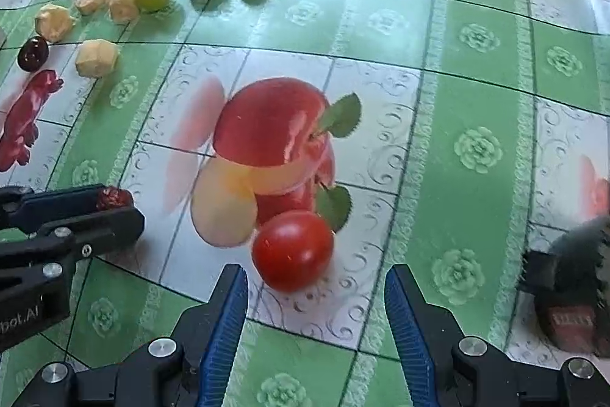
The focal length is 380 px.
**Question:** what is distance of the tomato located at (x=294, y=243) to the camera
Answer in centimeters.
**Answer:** 13.6cm.

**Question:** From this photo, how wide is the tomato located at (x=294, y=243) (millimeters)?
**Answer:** 31mm.

